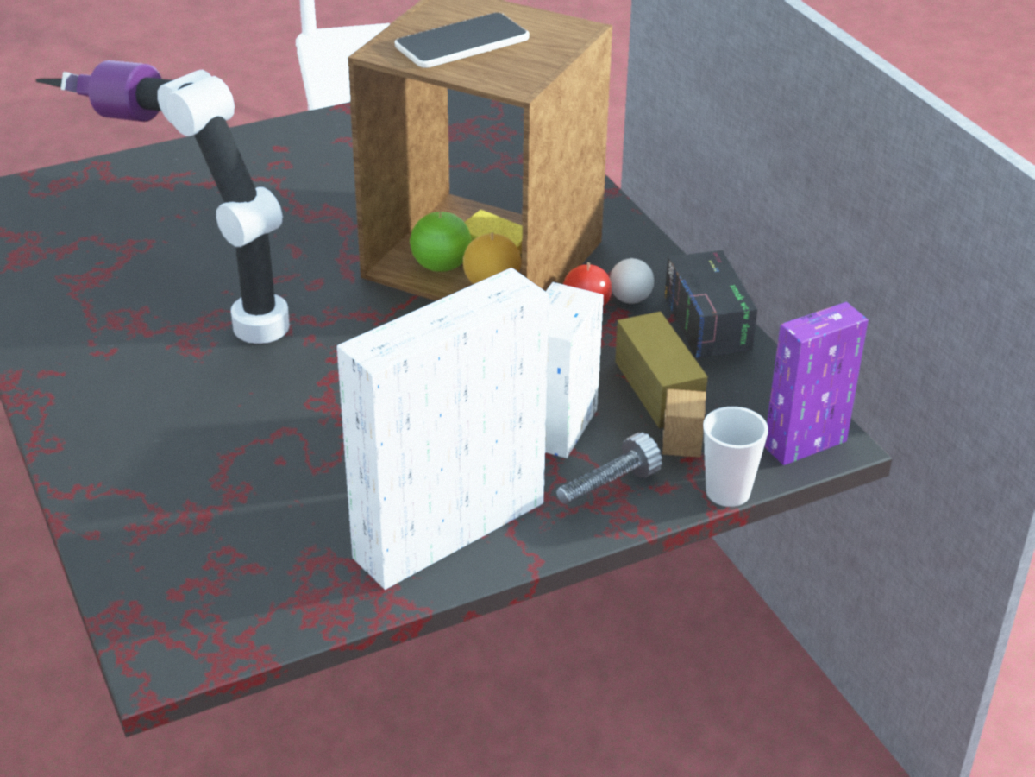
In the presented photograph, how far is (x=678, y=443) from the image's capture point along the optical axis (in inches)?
71.94

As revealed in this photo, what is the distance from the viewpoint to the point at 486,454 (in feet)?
5.466

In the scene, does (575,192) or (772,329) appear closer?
(575,192)

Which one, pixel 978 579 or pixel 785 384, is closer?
pixel 785 384

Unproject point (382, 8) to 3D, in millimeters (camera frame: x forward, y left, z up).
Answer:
(4551, 379, 1066)

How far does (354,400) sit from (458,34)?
23.54 inches

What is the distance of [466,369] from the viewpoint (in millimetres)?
1577

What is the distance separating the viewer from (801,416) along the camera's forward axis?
5.882ft

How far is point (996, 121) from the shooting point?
4.077m

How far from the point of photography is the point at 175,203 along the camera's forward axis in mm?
2250

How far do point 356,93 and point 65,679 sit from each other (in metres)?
1.181

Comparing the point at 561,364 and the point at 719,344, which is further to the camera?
the point at 719,344

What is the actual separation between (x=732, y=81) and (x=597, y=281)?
54.6 cm

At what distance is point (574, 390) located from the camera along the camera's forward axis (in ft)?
5.886

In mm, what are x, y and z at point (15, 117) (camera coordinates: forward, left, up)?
(4042, 1250, 674)

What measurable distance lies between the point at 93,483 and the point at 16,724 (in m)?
0.907

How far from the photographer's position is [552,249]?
6.656ft
